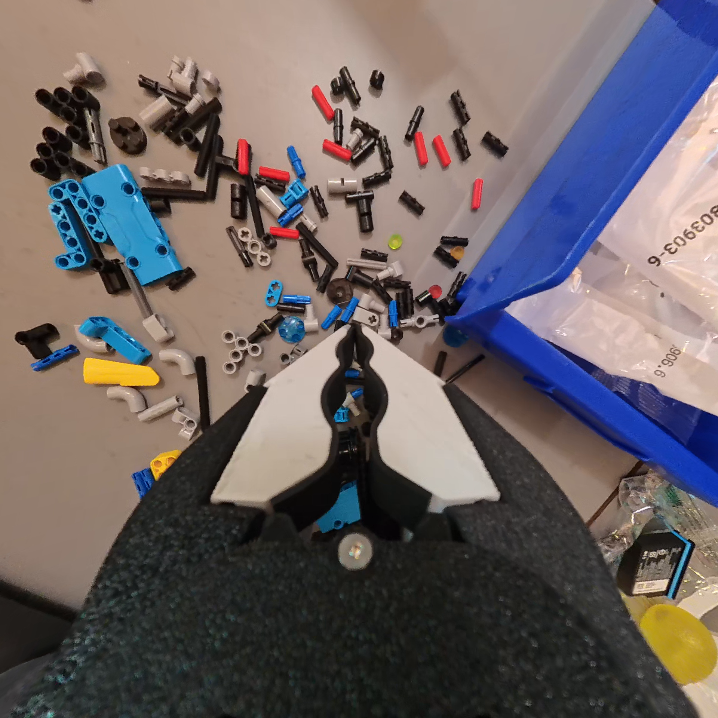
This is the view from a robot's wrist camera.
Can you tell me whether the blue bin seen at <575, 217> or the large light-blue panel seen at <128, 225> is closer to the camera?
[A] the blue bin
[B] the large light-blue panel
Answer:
A
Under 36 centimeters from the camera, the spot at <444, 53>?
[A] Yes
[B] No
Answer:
A
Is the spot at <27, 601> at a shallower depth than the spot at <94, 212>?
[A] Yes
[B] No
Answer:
B
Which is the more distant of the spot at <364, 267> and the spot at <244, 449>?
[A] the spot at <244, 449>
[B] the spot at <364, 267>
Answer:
B
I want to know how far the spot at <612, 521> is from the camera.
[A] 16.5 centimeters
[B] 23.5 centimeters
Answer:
B
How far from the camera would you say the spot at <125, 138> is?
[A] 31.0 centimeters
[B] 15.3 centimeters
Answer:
B
